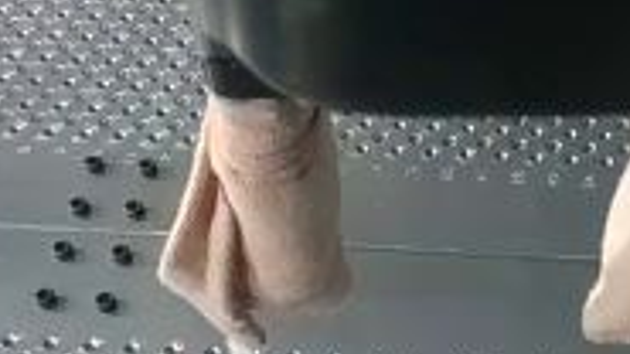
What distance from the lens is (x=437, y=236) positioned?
546 millimetres

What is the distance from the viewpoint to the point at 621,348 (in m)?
0.492

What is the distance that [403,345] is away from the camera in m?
0.505

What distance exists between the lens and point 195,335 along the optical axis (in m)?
0.518

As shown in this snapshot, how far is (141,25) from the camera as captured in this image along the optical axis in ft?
2.204

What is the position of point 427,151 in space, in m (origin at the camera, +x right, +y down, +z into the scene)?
(0.064, -0.015, 0.587)

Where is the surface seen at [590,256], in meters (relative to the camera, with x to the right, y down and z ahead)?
(0.144, 0.042, 0.531)

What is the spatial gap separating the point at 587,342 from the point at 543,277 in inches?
1.72

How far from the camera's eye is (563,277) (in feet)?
1.720

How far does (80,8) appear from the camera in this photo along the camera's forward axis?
0.687 meters

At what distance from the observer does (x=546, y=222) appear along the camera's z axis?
548 mm

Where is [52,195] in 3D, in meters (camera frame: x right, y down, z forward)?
(-0.142, 0.011, 0.584)

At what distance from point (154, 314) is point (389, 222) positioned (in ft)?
0.430

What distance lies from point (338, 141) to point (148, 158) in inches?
4.23

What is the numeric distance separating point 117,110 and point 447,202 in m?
0.205

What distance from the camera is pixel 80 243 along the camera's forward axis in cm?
56.1

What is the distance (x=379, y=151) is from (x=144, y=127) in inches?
5.40
